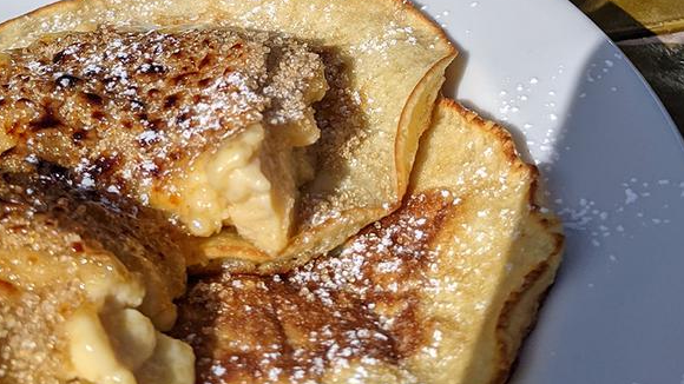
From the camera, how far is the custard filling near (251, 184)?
15.7 inches
